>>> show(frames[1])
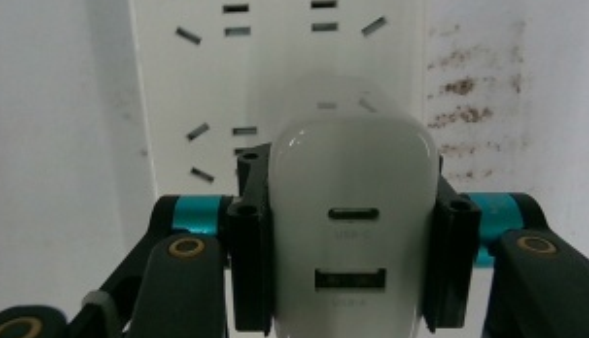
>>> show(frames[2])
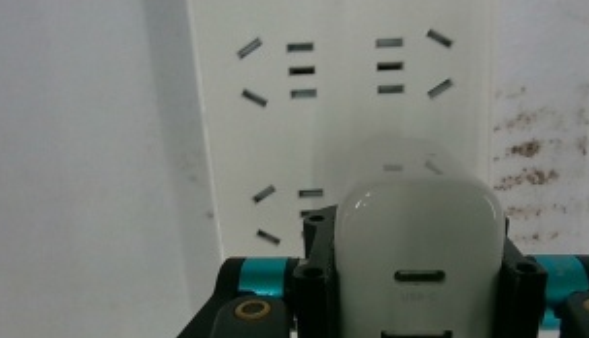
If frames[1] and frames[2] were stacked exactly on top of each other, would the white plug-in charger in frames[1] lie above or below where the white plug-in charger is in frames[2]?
above
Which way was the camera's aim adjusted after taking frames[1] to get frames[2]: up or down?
up
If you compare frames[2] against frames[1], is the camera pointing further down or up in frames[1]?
down
